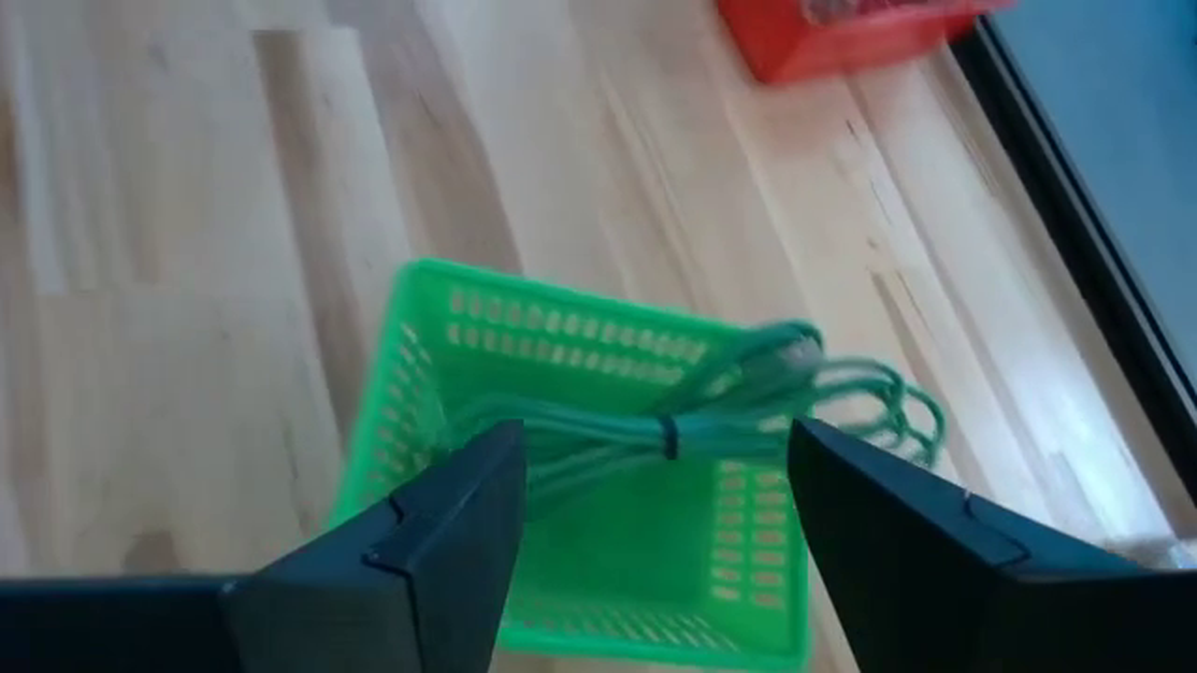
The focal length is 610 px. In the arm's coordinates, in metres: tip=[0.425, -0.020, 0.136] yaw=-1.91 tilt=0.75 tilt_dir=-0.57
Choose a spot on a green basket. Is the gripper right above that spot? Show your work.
Green basket: at (560, 488)
Where the gripper would land: (574, 501)
Error right in the image ≈ -0.006 m
Error up in the image ≈ 0.004 m
Image right, in the arm's axes = (cos(yaw), sin(yaw)) = (cos(-1.91), sin(-1.91)) = (-0.333, -0.943)
Image up, in the arm's axes = (-sin(yaw), cos(yaw)) = (0.943, -0.333)
Move = error right × image right + error up × image up = -0.006 × (-0.333, -0.943) + 0.004 × (0.943, -0.333) = (0.006, 0.004) m
New position = tip + move = (0.425, -0.020) + (0.006, 0.004) = (0.431, -0.016) m
Distance to move = √(0.006² + 0.004²) = 0.007 m
Lined up (within 0.02 m)? 0.007 < 0.02, so yes
